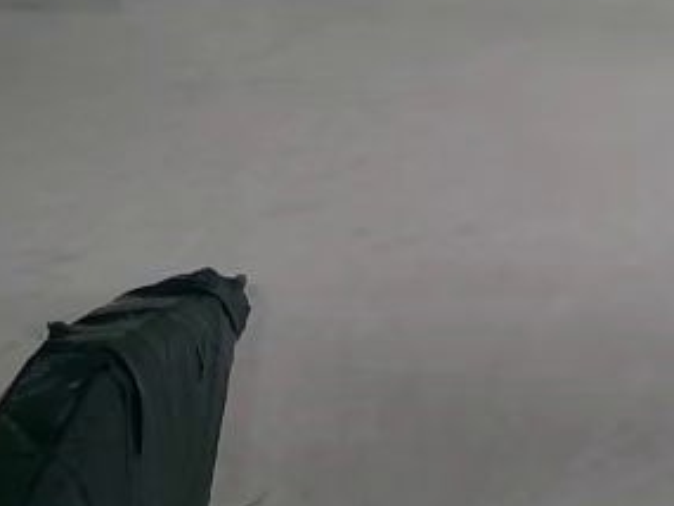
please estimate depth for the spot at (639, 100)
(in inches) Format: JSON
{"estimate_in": 9.8}
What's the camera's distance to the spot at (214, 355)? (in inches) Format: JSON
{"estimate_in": 3.9}
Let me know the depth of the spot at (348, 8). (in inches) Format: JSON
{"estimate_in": 10.6}
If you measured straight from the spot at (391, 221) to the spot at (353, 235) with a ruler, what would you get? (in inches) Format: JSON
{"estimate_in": 0.4}
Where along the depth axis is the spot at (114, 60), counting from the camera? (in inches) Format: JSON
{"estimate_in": 9.4}
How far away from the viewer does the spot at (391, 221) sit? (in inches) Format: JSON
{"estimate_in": 8.1}
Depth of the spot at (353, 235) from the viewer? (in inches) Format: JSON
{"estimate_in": 7.9}
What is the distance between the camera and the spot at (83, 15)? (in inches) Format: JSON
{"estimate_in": 10.0}
